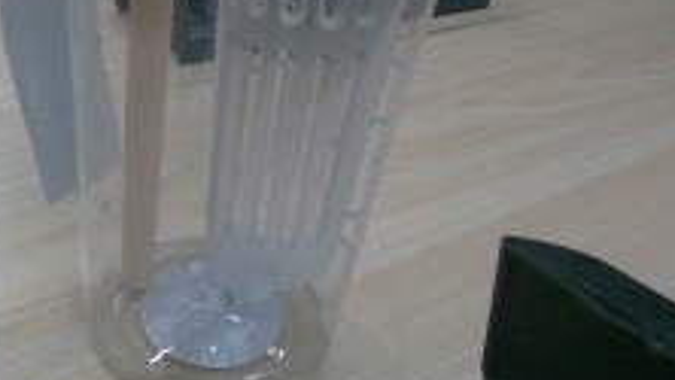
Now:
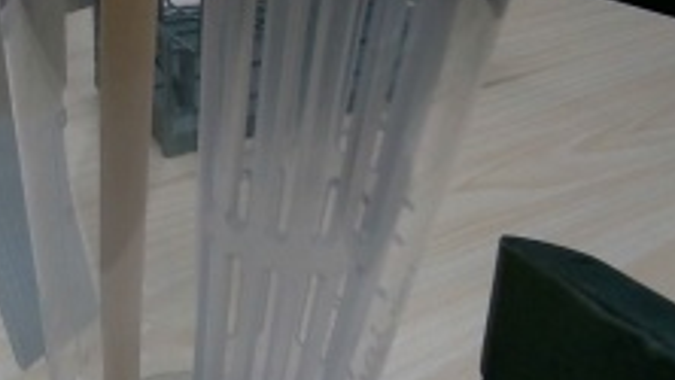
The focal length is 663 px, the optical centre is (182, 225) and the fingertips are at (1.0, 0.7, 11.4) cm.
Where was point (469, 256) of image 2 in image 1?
[467, 158]
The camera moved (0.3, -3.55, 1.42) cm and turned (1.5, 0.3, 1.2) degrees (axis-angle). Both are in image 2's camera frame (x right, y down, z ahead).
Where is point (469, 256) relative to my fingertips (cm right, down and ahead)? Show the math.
Same point in image 1: (467, 158)
Lens distortion: small
With the camera's turn undone = (467, 158) rotated by (-1.5, -0.3, -1.2) degrees = (461, 170)
Shift in y = 170 - 256 = -86 px
Pixels from centre = 170 - 225 = -55 px
Depth = (focal length * move down - pixels from centre * move ahead) / shift = (663 * (-3.55) - (-55) * 1.42) / (-86) = (-2353.65 - (-78.1)) / (-86) = -2275.55 / (-86) = 26.5 cm
Right of the camera = (x - centre x) * depth / focal length = (469 - 182) * 26.5 / 663 = 11.5 cm
Down from the camera = (y - centre y) * depth / focal length = (256 - 225) * 26.5 / 663 = 1.2 cm
From the fingertips = (right, down, depth) - fingertips = (11.5, 1.2, 26.5) - (1.0, 0.7, 11.4) = (10.5, 0.5, 15.1) cm
Would closing now pinch that exact spot? no
